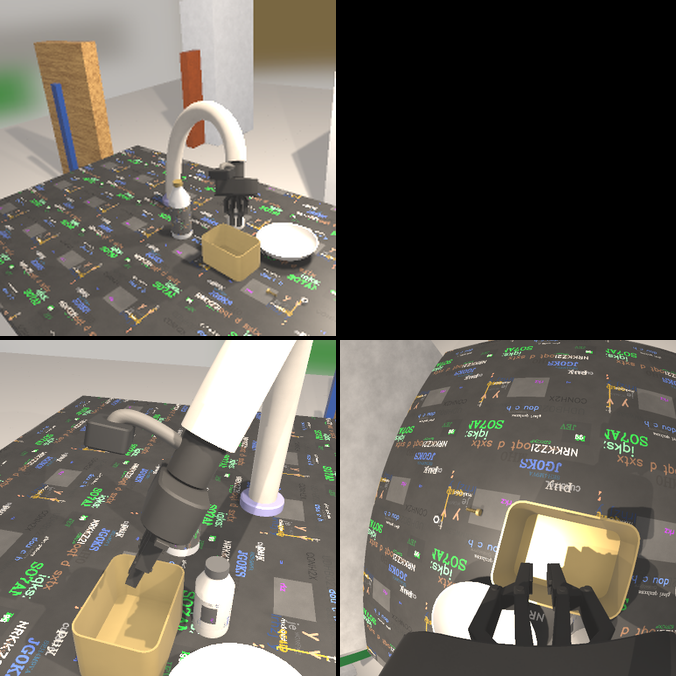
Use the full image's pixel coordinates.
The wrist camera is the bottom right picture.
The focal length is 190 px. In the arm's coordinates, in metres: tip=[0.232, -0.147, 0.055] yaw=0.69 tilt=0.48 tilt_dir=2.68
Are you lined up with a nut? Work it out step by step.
Nut: at (436, 519)
Where the gripper would land: (554, 558)
Gap right in the image ≈ -0.211 m
Gap up in the image ≈ 0.054 m
Image right, in the arm's axes = (cos(yaw), sin(yaw)) = (cos(0.69), sin(0.69)) = (0.771, 0.637)
Image up, in the arm's axes = (-sin(yaw), cos(yaw)) = (-0.637, 0.771)
Move = gap right × image right + gap up × image up = -0.211 × (0.771, 0.637) + 0.054 × (-0.637, 0.771) = (-0.197, -0.093) m
Goal = tip + move = (0.232, -0.147) + (-0.197, -0.093) = (0.035, -0.240) m
Distance to move = √((-0.197)² + (-0.093)²) = 0.218 m
Lined up (within 0.02 m)? 0.218 ≥ 0.02, so no
